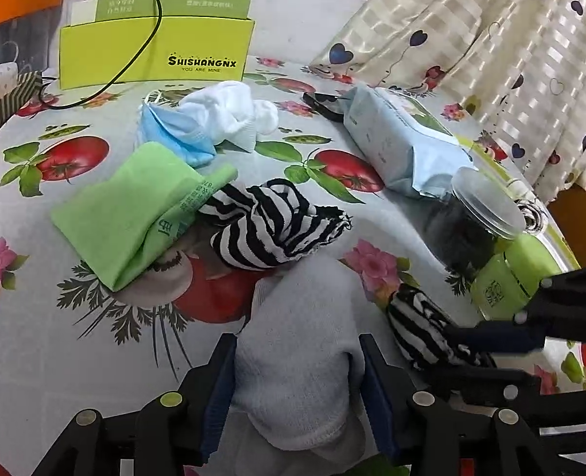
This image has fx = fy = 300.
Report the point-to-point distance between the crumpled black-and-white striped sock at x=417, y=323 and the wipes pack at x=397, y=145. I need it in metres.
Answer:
Estimated: 0.156 m.
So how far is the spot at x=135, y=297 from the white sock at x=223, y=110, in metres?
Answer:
0.142 m or so.
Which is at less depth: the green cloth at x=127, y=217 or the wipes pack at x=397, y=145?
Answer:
the green cloth
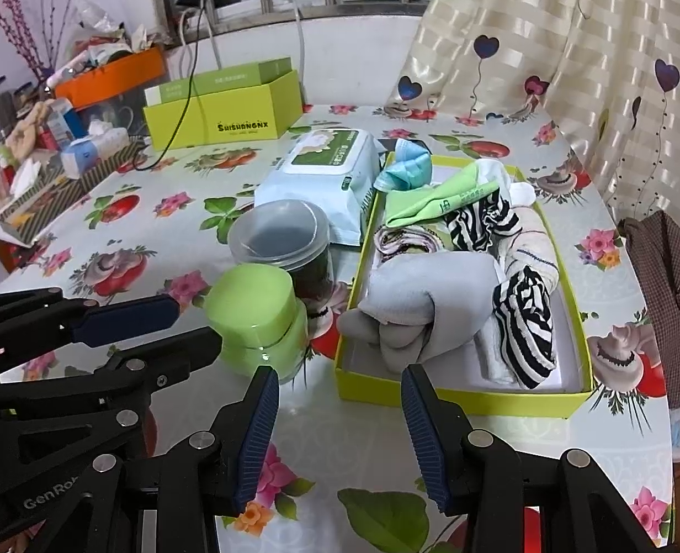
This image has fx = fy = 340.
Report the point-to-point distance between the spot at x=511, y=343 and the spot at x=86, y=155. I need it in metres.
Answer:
Estimated: 0.736 m.
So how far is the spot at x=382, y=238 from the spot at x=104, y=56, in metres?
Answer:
0.740 m or so.
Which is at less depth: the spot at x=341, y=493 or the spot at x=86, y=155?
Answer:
the spot at x=341, y=493
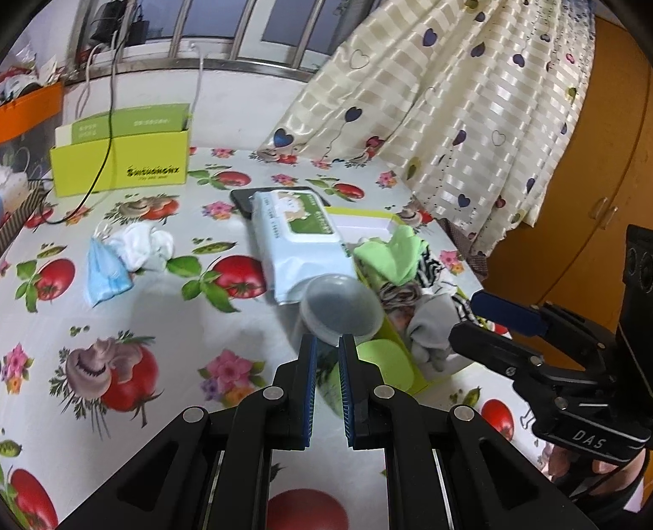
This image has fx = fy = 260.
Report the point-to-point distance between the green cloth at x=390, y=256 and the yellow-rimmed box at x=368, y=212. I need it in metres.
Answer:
Estimated: 0.147 m.
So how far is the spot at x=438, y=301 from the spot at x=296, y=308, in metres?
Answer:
0.149 m or so.
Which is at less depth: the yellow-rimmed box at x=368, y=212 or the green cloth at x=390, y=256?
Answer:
the green cloth
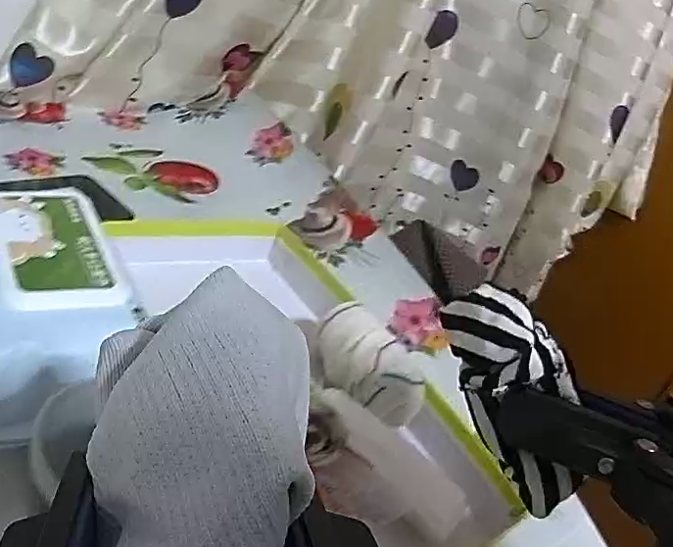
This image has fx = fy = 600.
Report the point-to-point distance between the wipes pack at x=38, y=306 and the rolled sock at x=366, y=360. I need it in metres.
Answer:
Estimated: 0.184 m.
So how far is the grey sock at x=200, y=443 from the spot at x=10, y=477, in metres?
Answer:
0.191 m or so.
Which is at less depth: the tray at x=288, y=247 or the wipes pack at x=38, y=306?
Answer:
the wipes pack
